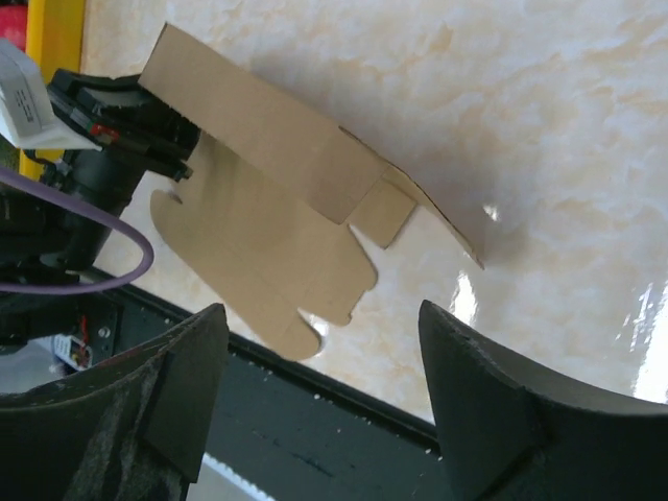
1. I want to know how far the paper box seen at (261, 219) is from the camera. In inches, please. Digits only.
15.0
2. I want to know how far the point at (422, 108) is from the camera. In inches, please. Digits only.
11.9
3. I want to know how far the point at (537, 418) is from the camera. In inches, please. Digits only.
2.6
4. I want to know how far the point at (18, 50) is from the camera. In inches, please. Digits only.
9.0
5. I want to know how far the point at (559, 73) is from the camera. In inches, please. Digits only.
10.1
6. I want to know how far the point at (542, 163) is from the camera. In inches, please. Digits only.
10.4
